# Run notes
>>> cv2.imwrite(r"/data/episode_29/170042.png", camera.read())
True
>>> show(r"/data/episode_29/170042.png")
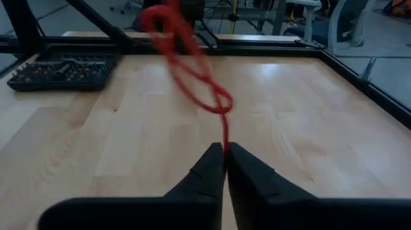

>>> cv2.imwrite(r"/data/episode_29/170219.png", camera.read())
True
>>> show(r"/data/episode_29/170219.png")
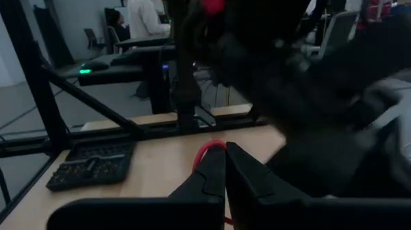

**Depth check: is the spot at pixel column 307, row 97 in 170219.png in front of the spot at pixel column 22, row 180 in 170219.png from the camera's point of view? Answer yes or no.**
Yes.

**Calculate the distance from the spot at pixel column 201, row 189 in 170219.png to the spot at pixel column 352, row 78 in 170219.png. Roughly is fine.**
About 14 centimeters.

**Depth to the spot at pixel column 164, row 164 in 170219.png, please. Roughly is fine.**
About 52 centimeters.

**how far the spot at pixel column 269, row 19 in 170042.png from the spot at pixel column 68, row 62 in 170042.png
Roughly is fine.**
About 285 centimeters.

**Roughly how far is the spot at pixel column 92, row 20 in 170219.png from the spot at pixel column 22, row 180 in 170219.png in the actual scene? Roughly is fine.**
About 501 centimeters.

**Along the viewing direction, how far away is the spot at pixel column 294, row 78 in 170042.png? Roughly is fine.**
About 49 centimeters.

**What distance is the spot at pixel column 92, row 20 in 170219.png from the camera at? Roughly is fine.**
About 460 centimeters.

